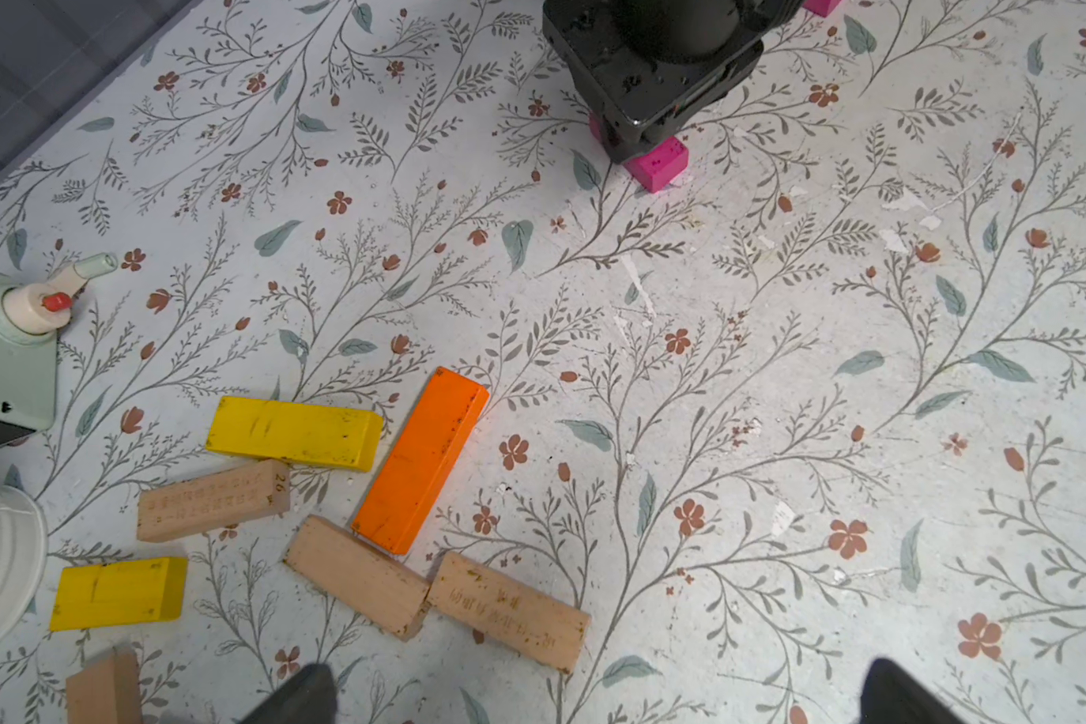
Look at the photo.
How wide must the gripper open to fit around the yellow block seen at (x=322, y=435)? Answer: 2.9 cm
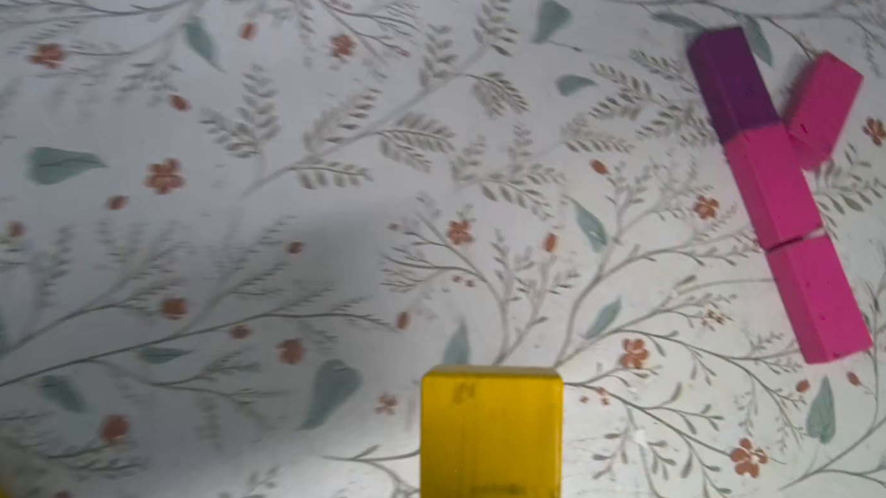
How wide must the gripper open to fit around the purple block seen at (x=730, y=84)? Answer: 3.2 cm
